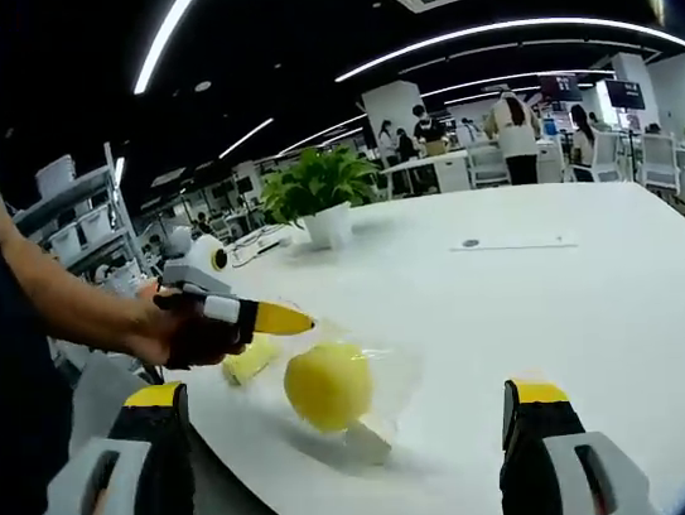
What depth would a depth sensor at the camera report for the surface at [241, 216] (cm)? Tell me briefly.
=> Roughly 544cm.
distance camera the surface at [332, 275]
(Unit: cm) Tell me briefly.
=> 65cm or so.
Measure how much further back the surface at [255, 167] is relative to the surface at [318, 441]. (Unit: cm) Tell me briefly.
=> 520cm, approximately.
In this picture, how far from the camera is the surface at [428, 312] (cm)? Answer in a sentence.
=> The depth is 39cm.
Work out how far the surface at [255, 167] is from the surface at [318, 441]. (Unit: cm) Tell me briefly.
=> 595cm
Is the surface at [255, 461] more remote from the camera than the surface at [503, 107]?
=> no
